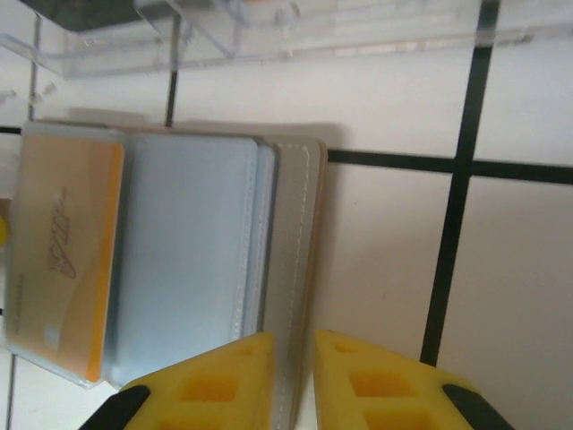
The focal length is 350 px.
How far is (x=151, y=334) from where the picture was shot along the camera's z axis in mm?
119

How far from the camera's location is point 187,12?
121 mm

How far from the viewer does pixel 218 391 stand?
71mm

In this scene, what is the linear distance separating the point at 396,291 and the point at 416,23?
67 mm

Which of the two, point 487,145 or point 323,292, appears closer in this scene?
point 487,145

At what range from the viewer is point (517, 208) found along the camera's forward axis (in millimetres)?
77

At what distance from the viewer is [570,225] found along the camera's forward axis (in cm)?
7.3

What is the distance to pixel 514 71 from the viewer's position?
7.7 centimetres

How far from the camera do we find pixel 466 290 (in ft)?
0.27

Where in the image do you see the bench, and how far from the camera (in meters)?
[519, 287], 0.077 meters

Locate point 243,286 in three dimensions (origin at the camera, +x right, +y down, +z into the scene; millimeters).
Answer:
(-12, 19, 101)

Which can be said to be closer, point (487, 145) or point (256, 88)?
point (487, 145)

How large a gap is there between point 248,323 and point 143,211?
5.3 cm

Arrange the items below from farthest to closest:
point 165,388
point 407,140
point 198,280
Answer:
point 198,280
point 407,140
point 165,388

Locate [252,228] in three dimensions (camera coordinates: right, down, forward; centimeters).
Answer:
(-0.9, 0.3, 10.0)

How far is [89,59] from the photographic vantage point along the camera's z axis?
15.1 centimetres

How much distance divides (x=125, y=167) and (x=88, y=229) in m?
0.03

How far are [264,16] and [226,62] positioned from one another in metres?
0.02
